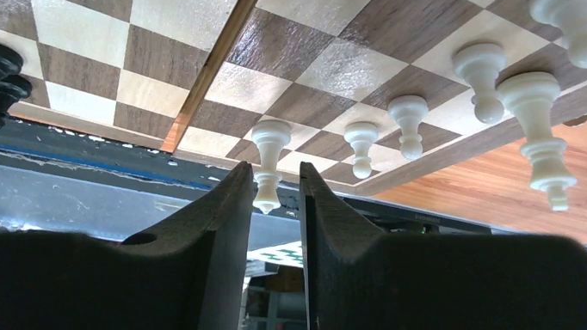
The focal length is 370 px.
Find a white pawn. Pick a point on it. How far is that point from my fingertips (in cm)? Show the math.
Where the fingertips would meet: pixel (275, 170), depth ≈ 14.9 cm
White pawn: pixel (479, 59), depth ≈ 11.5 cm
Ahead = object depth - fingertip depth = 11.5 - 14.9 = -3.4 cm
Right of the fingertips ≈ 6.5 cm
Down from the fingertips ≈ -3.9 cm
Total distance = √(ahead² + right² + down²) = √((-3.4)² + 6.5² + (-3.9)²) = 8.3 cm
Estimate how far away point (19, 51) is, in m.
0.142
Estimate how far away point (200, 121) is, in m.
0.178
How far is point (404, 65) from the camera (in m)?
0.130
